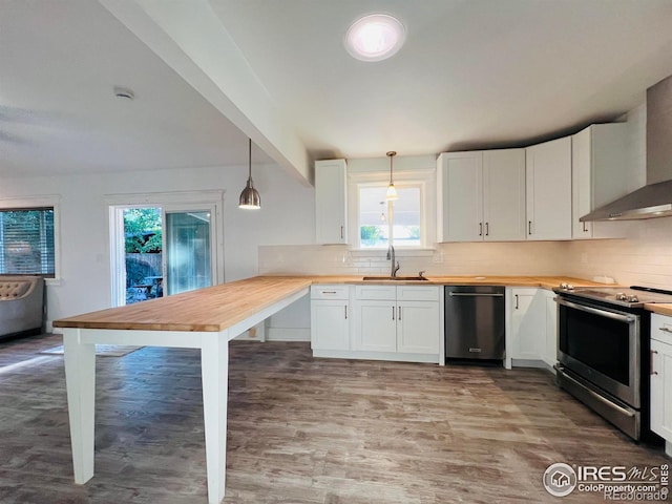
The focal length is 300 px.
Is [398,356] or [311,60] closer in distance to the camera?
[311,60]

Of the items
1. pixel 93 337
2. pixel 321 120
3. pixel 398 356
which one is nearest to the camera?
pixel 93 337

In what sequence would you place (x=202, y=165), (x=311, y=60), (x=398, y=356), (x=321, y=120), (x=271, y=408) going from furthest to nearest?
(x=202, y=165) → (x=398, y=356) → (x=321, y=120) → (x=271, y=408) → (x=311, y=60)

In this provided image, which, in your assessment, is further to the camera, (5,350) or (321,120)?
(5,350)

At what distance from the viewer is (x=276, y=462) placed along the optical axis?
5.63 ft

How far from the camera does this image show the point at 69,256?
15.0ft

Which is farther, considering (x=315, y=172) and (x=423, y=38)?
(x=315, y=172)

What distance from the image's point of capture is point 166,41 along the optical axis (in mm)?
1235

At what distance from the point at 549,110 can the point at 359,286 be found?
7.77 feet

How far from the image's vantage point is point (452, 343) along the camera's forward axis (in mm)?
3133

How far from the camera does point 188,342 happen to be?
1437 mm

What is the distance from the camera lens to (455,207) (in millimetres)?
3400

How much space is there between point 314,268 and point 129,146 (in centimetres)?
263

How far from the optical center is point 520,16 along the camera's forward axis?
1.50m

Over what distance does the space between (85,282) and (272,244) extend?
9.94 ft

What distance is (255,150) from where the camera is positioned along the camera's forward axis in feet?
11.8

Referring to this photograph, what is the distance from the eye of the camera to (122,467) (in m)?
1.69

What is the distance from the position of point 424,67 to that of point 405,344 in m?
2.56

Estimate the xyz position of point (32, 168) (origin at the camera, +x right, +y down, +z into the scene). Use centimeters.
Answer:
(-436, -120, 425)

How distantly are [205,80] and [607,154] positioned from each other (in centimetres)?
334

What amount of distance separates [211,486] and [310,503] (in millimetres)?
480

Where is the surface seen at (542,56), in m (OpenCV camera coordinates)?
(1.26, -1.20, 1.81)

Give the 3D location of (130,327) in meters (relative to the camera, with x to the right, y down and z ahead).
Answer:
(-1.00, 0.37, 1.44)
